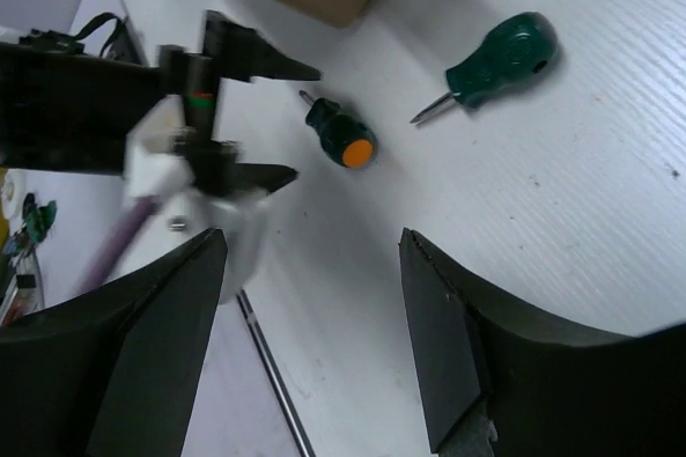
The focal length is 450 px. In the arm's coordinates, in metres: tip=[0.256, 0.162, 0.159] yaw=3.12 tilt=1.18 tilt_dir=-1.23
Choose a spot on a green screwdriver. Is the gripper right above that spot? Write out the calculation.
Green screwdriver: pixel (514, 52)
Going straight down, the gripper lands at: (490, 250)
Error right in the image ≈ 0.031 m
Error up in the image ≈ 0.101 m
Image right, in the arm's axes = (cos(yaw), sin(yaw)) = (cos(3.12), sin(3.12)) = (-1.000, 0.022)
Image up, in the arm's axes = (-sin(yaw), cos(yaw)) = (-0.022, -1.000)
Move = error right × image right + error up × image up = 0.031 × (-1.000, 0.022) + 0.101 × (-0.022, -1.000) = (-0.033, -0.100) m
New position = tip + move = (0.256, 0.162) + (-0.033, -0.100) = (0.223, 0.062) m
Length of the move = √((-0.033)² + (-0.100)²) = 0.105 m
Lined up (within 0.02 m)? 0.105 ≥ 0.02, so no
